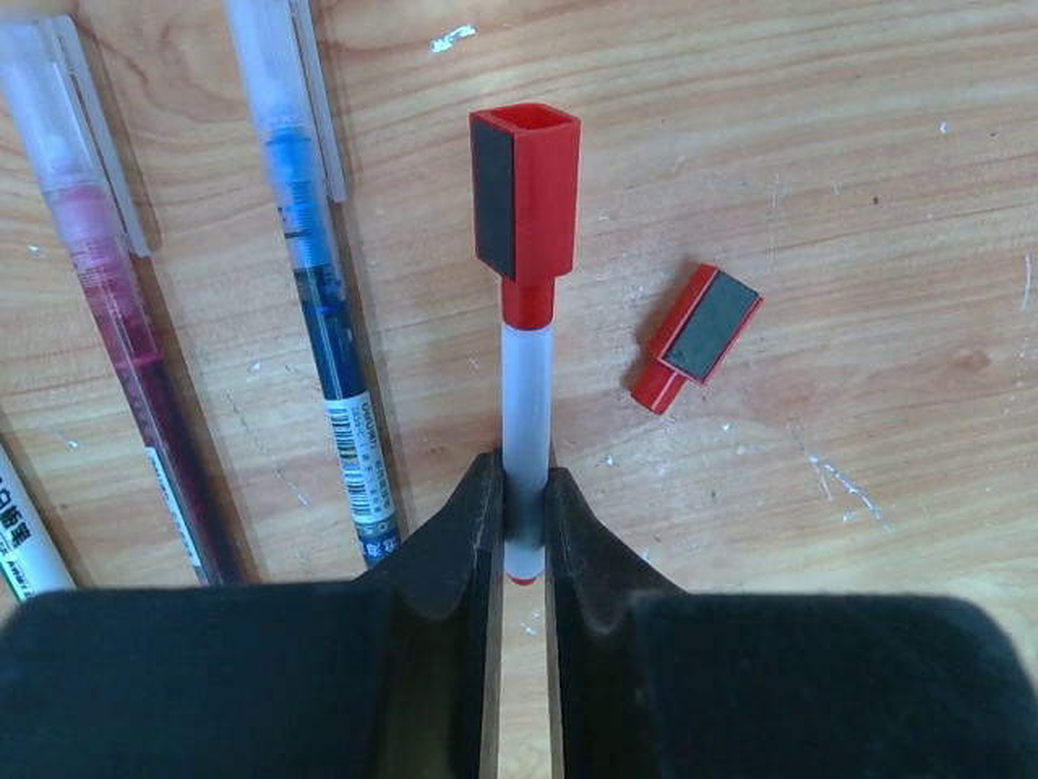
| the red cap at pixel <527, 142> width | 15mm. |
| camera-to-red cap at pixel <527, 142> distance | 83mm. |
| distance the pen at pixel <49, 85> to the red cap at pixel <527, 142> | 98mm. |
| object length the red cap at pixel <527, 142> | 34mm. |
